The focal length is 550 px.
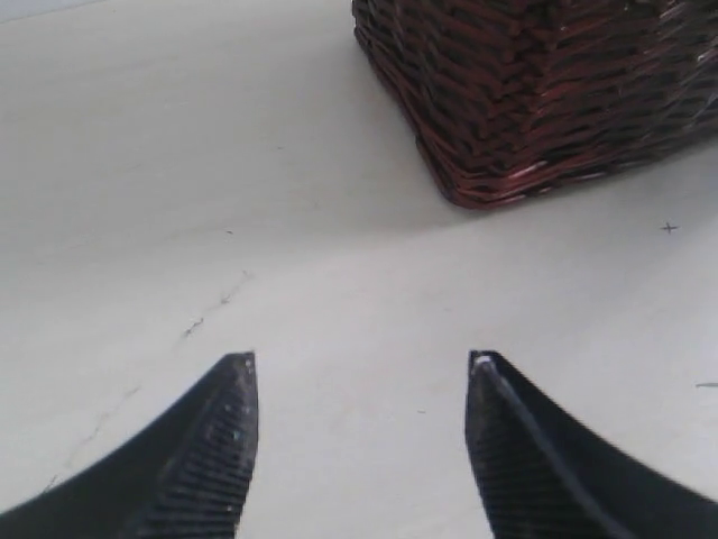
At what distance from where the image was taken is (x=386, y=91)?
1.451 ft

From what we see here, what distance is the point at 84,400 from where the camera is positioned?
0.323m

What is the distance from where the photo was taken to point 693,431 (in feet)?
0.996

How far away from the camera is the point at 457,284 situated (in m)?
0.353

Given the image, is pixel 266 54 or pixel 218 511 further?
pixel 266 54

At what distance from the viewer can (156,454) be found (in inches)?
3.05

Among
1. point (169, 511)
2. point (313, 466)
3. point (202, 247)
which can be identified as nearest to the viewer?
point (169, 511)

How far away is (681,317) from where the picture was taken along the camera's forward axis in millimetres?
337

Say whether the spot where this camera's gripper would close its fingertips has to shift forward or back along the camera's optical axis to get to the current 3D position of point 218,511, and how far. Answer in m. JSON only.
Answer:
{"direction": "back", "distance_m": 0.028}

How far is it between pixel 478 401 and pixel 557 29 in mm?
223

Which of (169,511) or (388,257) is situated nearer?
(169,511)

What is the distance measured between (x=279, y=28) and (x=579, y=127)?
27.8 centimetres

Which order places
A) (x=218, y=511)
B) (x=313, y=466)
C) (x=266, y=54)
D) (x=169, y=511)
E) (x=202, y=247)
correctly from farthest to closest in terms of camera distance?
1. (x=266, y=54)
2. (x=202, y=247)
3. (x=313, y=466)
4. (x=218, y=511)
5. (x=169, y=511)

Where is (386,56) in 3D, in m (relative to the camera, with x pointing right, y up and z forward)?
(0.022, 0.139, 0.411)

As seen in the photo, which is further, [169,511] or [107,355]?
[107,355]

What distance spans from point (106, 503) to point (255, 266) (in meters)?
0.302

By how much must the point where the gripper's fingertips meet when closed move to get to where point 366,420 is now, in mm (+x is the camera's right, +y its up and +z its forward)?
(4, -67, 192)

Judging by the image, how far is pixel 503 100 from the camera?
30.7 centimetres

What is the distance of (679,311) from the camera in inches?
13.35

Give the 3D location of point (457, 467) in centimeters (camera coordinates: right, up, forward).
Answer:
(5.4, -11.9, 29.8)

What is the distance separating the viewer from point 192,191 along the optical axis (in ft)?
1.306

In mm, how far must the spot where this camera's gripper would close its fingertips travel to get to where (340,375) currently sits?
211

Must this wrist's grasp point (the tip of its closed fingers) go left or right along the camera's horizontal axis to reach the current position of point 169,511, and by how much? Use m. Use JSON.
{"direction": "left", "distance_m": 0.025}

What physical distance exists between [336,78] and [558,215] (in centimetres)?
20.7

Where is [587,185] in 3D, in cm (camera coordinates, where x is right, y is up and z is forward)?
(16.1, 4.1, 38.8)

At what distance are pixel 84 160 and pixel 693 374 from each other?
0.430m
